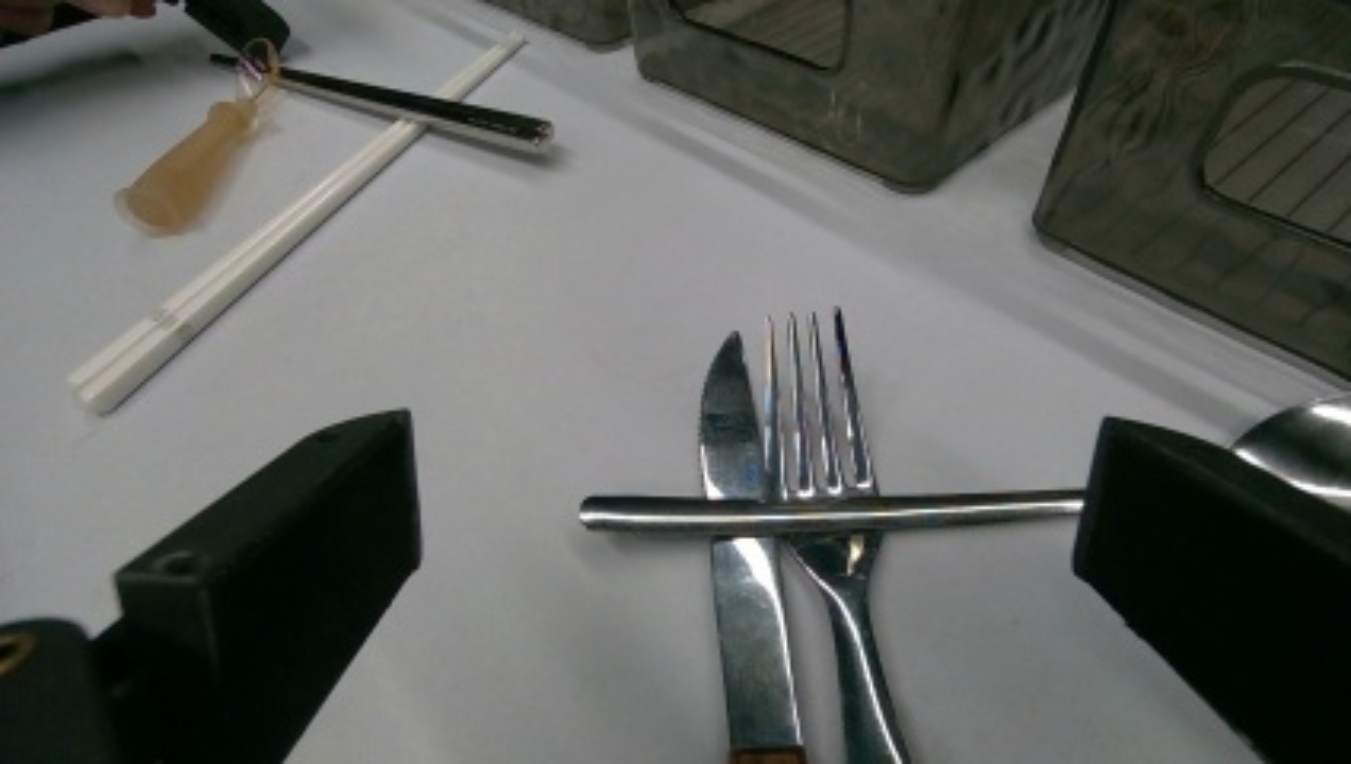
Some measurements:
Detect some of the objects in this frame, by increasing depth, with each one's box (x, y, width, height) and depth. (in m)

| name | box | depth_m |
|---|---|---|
| metal knife | [698, 331, 108, 433] | 0.126 |
| metal spoon | [580, 392, 771, 143] | 0.144 |
| transparent gray plastic bin | [1036, 0, 315, 379] | 0.160 |
| metal fork | [762, 309, 149, 455] | 0.162 |
| white chopsticks | [67, 32, 459, 382] | 0.206 |
| transparent gray plastic bin | [631, 0, 475, 191] | 0.207 |
| beige plastic dropper | [115, 41, 162, 195] | 0.260 |

